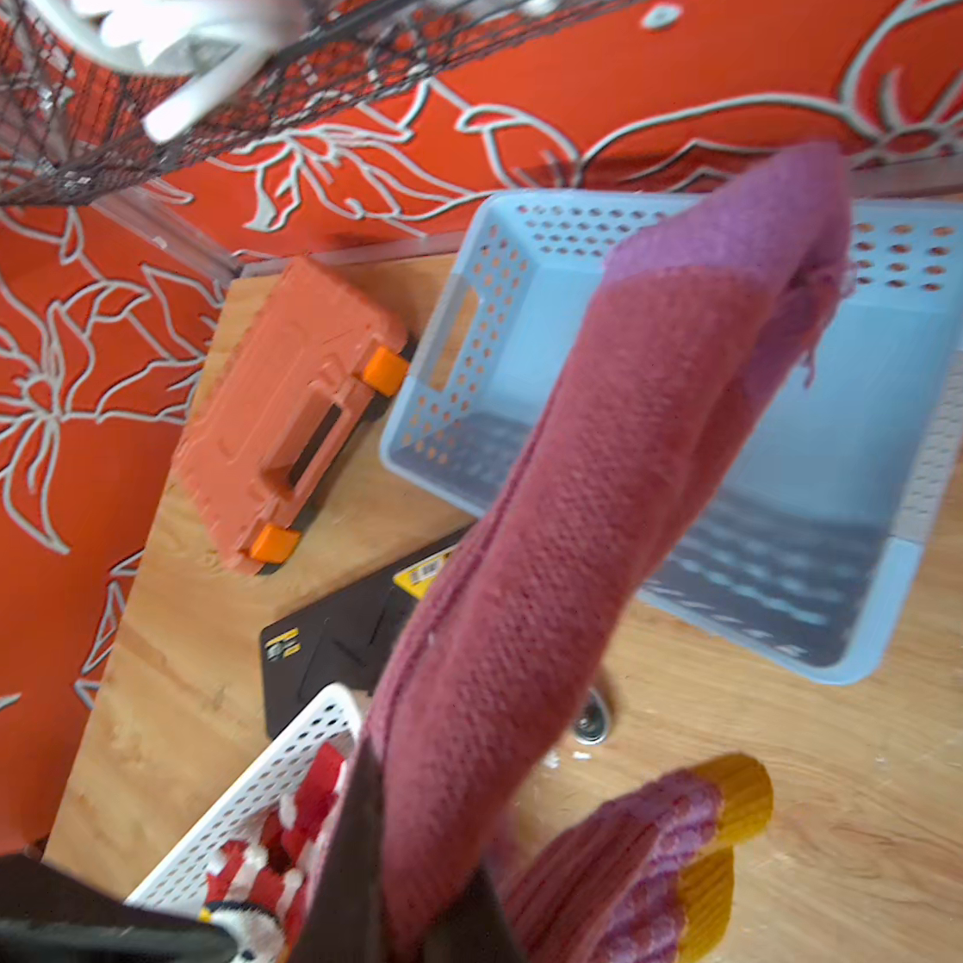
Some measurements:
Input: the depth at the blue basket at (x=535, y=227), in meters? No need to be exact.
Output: 0.44 meters
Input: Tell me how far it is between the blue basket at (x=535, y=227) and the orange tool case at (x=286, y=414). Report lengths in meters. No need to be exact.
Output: 0.27 meters
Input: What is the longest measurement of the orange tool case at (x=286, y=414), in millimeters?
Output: 267 millimeters
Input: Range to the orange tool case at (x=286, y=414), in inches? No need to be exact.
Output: 22 inches
